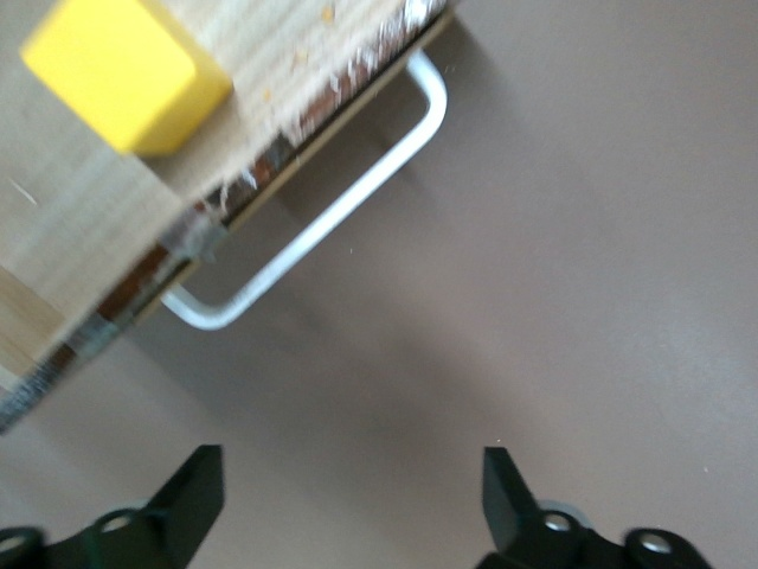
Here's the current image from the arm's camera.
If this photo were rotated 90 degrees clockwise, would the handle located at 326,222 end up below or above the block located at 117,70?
below
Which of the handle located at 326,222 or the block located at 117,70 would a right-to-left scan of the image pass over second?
the block
